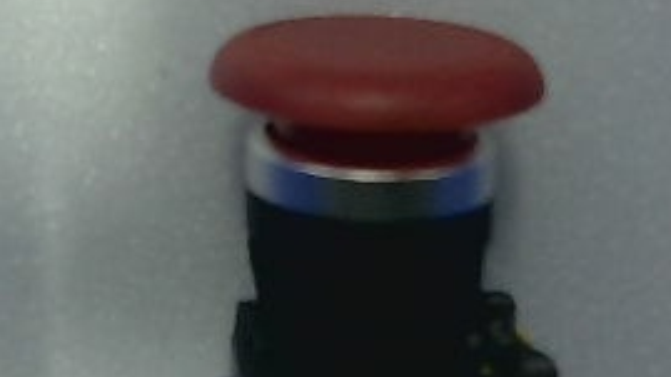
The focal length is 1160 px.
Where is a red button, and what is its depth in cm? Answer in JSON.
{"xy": [340, 76], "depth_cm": 12.4}
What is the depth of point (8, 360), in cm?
16.1
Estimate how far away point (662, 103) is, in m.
0.158
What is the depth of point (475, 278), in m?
0.135
